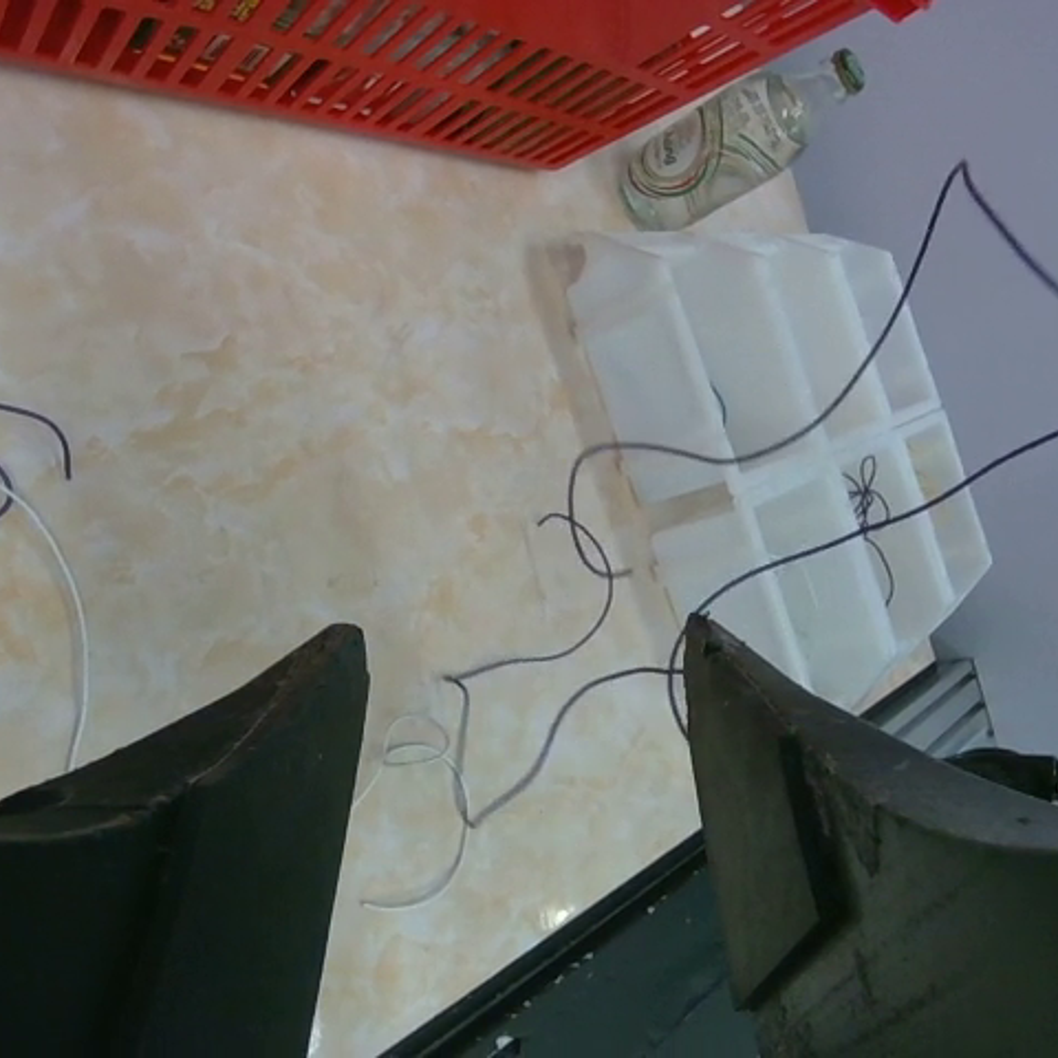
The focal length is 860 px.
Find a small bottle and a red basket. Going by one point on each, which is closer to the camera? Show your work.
Small bottle: at (737, 142), depth: about 54.6 cm
Red basket: at (521, 82), depth: about 42.8 cm
Compare the depths: 42.8 < 54.6
Closer: red basket
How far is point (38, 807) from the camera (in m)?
0.070
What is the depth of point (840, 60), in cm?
50.9
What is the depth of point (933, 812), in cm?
6.9
